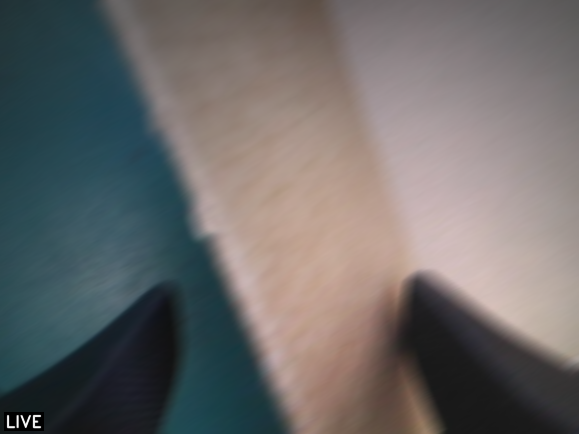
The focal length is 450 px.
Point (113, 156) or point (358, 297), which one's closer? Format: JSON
{"result": "point (358, 297)"}
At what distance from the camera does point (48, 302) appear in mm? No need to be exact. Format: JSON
{"result_mm": 176}
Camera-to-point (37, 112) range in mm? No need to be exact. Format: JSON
{"result_mm": 163}
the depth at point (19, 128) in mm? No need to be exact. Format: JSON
{"result_mm": 163}
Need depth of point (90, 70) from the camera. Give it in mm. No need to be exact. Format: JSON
{"result_mm": 160}
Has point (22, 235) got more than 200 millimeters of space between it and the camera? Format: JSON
{"result": false}
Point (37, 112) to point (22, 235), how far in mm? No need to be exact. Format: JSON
{"result_mm": 47}
